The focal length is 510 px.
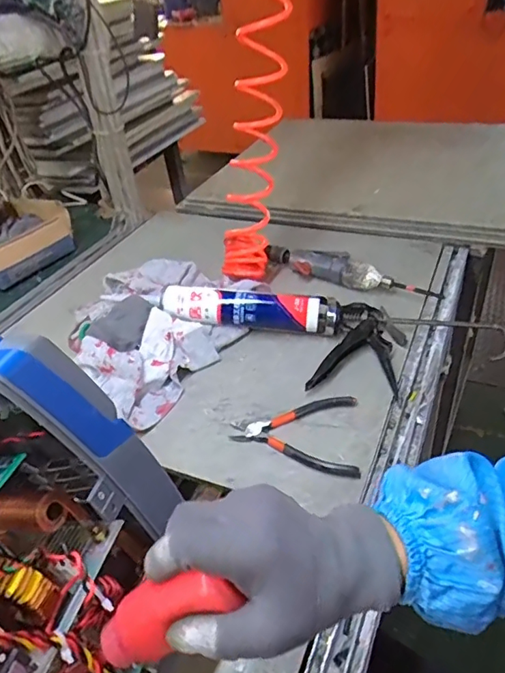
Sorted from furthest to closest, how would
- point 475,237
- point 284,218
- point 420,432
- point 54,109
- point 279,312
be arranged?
point 54,109 > point 284,218 > point 475,237 > point 279,312 > point 420,432

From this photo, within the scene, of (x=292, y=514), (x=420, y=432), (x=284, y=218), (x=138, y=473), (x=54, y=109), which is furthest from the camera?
(x=54, y=109)

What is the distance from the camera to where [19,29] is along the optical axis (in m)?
0.839

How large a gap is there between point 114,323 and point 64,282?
0.311 m

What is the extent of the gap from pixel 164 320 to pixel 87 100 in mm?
540

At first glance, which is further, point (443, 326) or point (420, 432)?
point (443, 326)

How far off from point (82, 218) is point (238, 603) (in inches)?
43.59

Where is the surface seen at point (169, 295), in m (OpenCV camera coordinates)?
(-0.122, -0.060, 0.755)

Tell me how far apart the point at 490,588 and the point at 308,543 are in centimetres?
11.1

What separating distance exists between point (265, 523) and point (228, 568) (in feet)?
0.103

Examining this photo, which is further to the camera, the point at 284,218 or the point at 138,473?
the point at 284,218

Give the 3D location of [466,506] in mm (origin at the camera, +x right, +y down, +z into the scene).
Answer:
(126, 100, 303)

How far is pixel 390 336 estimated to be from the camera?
2.331ft

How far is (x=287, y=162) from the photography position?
4.954 ft

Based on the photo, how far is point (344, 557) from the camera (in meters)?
0.304

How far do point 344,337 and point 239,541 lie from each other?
0.489m

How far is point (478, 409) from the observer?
1641 millimetres

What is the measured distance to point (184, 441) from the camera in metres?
0.606

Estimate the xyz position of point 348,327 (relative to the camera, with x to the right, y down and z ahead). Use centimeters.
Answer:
(13.7, -1.2, 73.3)

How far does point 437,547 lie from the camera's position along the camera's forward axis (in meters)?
0.308

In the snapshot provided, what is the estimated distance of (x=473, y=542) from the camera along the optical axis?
0.297 m

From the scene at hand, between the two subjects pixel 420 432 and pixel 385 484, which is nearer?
pixel 385 484

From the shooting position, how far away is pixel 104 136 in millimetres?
1030
